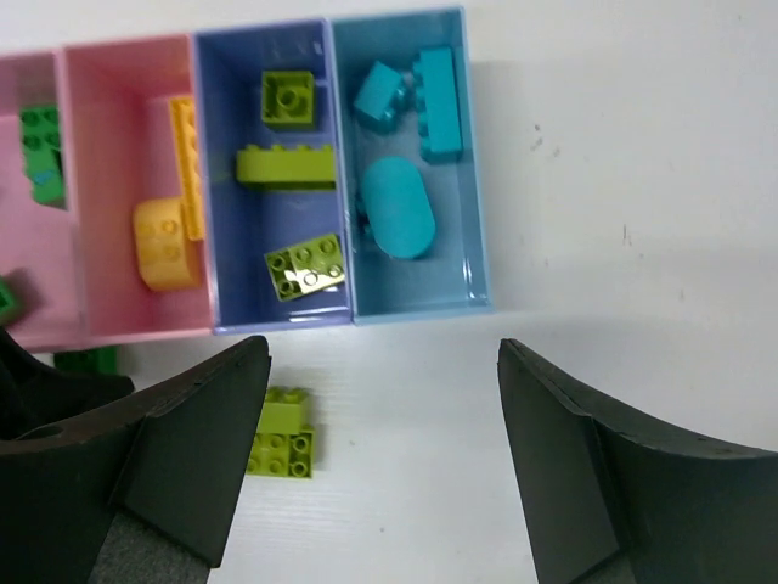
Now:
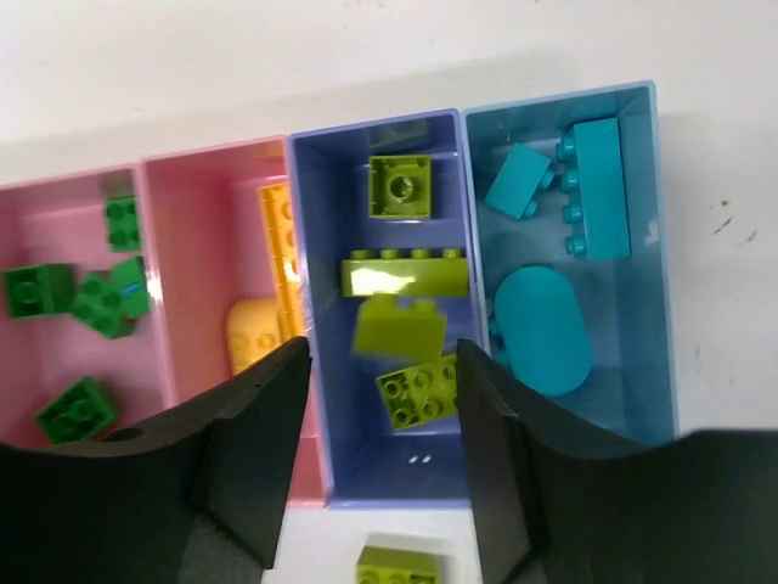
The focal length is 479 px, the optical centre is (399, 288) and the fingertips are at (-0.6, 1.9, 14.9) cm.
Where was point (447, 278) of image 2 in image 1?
[323, 165]
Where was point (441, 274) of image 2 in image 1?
[319, 165]
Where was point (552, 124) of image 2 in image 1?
[403, 50]
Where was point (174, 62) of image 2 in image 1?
out of view
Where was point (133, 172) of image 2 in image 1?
[53, 59]
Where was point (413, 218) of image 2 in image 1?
[299, 125]
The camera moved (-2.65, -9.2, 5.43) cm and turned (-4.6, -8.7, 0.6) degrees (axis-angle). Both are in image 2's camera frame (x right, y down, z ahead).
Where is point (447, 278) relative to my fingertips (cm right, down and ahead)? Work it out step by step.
Match in image 1: (323, 165)
Lens distortion: small
Corrected for the turn = (323, 165) rotated by (4.6, 8.7, -0.6) degrees = (394, 125)
Parallax in y = 125 - 278 = -153 px
Pixels from centre = 125 - 288 = -163 px
Depth = (focal length × move down - pixels from centre × move ahead) / parallax = (479 × (-9.2) - (-163) × 5.43) / (-153) = (-4406.8 - (-885.09)) / (-153) = -3521.71 / (-153) = 23.0 cm
Right of the camera = (x - centre x) × depth / focal length = (447 - 399) × 23.0 / 479 = 2.3 cm
Down from the camera = (y - centre y) × depth / focal length = (278 - 288) × 23.0 / 479 = -0.5 cm
From the fingertips = (right, down, depth) - fingertips = (2.3, -0.5, 23.0) - (-0.6, 1.9, 14.9) = (2.9, -2.4, 8.1) cm
Between the fingers? no
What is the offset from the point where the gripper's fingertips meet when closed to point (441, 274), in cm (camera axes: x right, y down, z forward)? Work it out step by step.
Match in image 1: (319, 165)
Lens distortion: small
Corrected for the turn = (319, 165) rotated by (4.6, 8.7, -0.6) degrees = (390, 126)
Parallax in y = 126 - 274 = -148 px
Pixels from centre = 126 - 288 = -162 px
Depth = (focal length × move down - pixels from centre × move ahead) / parallax = (479 × (-9.2) - (-162) × 5.43) / (-148) = (-4406.8 - (-879.66)) / (-148) = -3527.14 / (-148) = 23.8 cm
Right of the camera = (x - centre x) × depth / focal length = (441 - 399) × 23.8 / 479 = 2.1 cm
Down from the camera = (y - centre y) × depth / focal length = (274 - 288) × 23.8 / 479 = -0.7 cm
From the fingertips = (right, down, depth) - fingertips = (2.1, -0.7, 23.8) - (-0.6, 1.9, 14.9) = (2.7, -2.6, 8.9) cm
Between the fingers? no
